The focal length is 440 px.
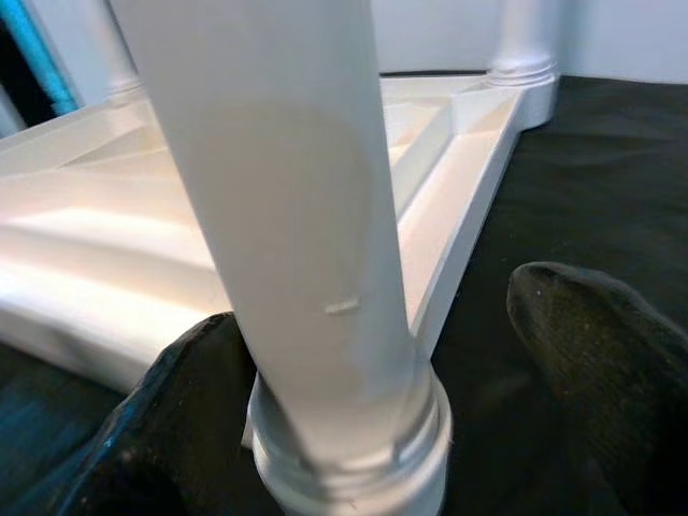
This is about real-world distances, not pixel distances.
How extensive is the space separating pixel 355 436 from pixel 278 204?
4.7 centimetres

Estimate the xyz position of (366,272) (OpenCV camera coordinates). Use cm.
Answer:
(0.3, 0.3, 6.9)

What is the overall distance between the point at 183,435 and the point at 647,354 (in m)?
0.070

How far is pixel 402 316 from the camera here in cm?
8.2

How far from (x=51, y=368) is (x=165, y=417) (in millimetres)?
183

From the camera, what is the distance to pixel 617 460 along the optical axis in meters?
0.067

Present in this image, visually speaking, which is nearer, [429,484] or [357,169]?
[357,169]

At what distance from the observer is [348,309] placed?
0.233 feet

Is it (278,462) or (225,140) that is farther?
(278,462)

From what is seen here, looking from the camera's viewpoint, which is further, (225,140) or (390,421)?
(390,421)

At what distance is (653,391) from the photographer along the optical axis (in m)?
0.061

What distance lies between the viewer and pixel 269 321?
0.241 ft

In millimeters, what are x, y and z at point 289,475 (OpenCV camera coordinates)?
(-11, 44, 86)

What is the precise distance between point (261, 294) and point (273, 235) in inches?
0.47

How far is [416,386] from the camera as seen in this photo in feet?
0.285

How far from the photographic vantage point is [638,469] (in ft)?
0.206

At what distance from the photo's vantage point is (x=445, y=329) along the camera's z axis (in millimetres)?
185

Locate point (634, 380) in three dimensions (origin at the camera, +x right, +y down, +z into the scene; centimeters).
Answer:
(4.3, 1.9, 6.4)

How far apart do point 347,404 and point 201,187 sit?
0.046 meters

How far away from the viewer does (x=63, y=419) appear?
186 mm

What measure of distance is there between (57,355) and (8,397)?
0.036 metres
